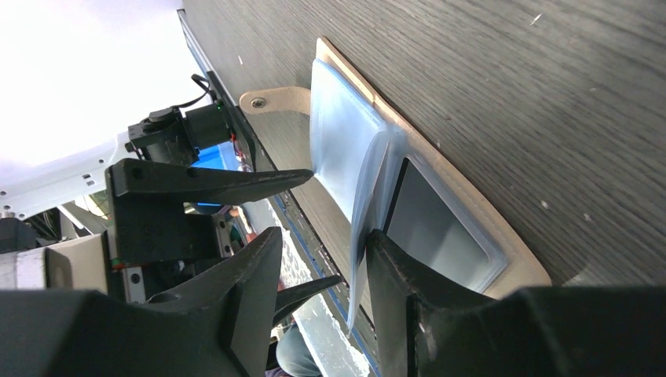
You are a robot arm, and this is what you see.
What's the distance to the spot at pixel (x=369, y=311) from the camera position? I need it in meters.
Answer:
0.292 m
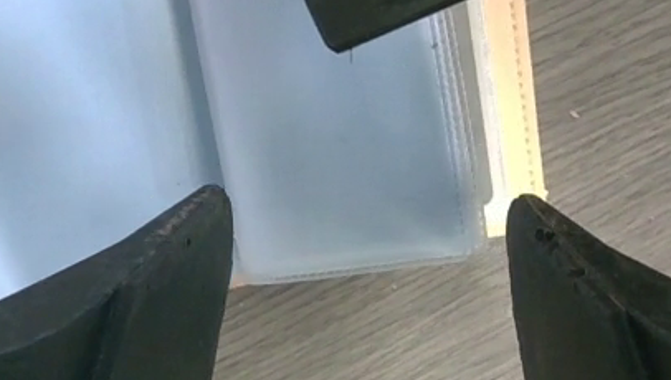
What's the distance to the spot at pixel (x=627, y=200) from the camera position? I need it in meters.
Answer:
0.199 m
